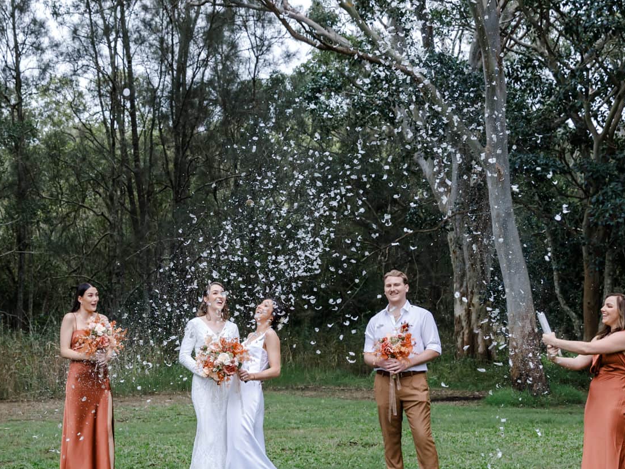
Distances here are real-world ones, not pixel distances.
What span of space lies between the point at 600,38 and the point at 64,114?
16.4m

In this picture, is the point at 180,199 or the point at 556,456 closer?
the point at 556,456

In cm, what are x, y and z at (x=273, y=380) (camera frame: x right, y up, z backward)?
(-84, -313, -1997)

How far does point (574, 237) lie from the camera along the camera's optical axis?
2007 centimetres

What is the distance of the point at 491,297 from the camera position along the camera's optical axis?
19.9m

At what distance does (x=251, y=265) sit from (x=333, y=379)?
3.08 metres

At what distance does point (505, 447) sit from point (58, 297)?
17.6 metres

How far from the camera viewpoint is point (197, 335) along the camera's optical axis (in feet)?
25.8

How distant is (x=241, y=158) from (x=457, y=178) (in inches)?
271

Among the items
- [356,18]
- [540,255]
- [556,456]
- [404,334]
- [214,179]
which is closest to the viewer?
[404,334]

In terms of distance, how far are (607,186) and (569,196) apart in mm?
3591

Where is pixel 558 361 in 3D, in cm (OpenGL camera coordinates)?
(188, -98, -733)

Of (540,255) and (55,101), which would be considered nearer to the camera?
(540,255)

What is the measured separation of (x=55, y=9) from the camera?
25.3 metres

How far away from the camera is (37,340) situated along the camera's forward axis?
18.2 metres

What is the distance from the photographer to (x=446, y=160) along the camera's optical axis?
20112 millimetres

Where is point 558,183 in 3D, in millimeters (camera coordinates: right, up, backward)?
(5707, 1182, -22471)

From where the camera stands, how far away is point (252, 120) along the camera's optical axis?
2502cm

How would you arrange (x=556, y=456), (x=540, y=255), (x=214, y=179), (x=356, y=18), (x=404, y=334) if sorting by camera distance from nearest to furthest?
(x=404, y=334)
(x=556, y=456)
(x=356, y=18)
(x=540, y=255)
(x=214, y=179)

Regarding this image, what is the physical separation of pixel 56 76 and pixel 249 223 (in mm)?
8948

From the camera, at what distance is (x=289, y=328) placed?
24.0 m

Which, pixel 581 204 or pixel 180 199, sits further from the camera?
pixel 180 199

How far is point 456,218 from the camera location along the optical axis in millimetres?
20669
